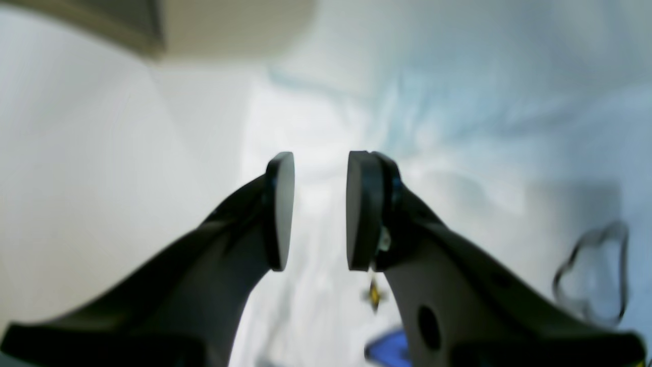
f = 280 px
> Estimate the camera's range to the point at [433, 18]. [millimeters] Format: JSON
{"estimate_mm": 192}
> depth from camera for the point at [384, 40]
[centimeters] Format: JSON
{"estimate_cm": 20.4}
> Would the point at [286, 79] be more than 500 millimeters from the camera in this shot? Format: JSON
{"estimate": false}
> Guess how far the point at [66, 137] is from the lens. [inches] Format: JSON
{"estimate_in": 12.1}
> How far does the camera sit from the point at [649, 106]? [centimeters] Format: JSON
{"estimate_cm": 15.7}
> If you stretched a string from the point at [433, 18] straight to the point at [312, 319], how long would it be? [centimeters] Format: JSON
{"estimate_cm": 24.2}
